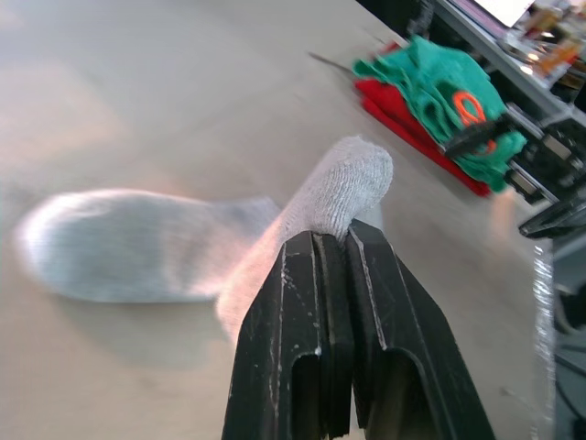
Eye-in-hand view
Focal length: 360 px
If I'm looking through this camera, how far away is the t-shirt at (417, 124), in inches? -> 16.5
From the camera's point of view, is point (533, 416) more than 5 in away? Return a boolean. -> True
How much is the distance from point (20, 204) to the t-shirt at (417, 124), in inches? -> 15.1
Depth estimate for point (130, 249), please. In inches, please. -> 7.8
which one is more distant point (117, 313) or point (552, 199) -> point (552, 199)
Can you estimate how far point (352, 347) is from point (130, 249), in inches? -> 6.7
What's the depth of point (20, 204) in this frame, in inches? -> 7.7
